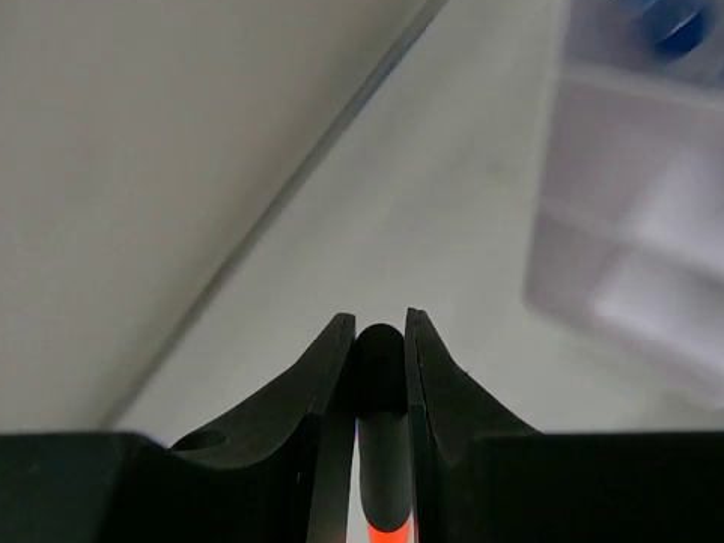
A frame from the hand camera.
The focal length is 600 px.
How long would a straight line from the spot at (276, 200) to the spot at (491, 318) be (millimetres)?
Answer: 228 mm
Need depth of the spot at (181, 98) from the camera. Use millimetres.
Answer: 383 mm
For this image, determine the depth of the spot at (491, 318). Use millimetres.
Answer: 354 mm
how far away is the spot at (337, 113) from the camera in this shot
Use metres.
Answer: 0.456 m
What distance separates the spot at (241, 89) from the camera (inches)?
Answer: 15.7 in
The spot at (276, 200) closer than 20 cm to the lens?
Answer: no
